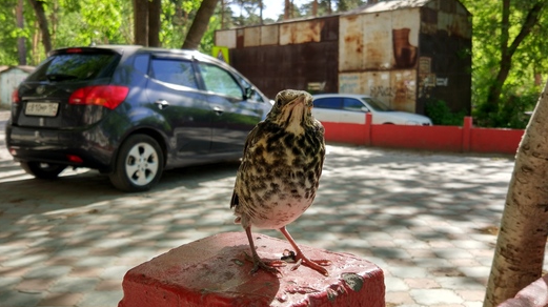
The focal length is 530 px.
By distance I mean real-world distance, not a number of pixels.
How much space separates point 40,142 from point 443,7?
17.1 metres

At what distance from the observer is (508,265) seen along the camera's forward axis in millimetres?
3168

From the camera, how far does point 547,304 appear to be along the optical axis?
87.5 inches

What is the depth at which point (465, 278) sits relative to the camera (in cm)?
413

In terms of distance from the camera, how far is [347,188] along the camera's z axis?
25.2ft

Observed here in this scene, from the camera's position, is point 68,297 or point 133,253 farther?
point 133,253

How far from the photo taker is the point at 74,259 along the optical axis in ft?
14.1

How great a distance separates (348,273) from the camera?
156 centimetres

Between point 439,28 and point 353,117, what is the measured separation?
6200 millimetres

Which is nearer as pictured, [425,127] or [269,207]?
[269,207]

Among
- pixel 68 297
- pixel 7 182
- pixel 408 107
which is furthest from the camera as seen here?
pixel 408 107

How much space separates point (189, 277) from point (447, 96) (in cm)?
2053

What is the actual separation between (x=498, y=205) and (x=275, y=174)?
582cm

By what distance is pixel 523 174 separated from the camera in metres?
3.01

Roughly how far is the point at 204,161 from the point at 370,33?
14123 millimetres

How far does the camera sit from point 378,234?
5.21m

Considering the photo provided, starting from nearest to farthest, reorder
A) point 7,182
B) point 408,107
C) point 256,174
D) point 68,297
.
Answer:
point 256,174 → point 68,297 → point 7,182 → point 408,107

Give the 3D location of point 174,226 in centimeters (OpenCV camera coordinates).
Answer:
(-102, 74, 537)

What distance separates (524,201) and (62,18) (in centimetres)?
4283

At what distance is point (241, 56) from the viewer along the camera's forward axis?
24.3m

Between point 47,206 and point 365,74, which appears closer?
point 47,206

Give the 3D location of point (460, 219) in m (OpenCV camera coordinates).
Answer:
(2.09, 0.74, 5.97)

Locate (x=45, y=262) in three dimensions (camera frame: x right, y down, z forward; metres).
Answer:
(-1.83, 0.87, 4.20)
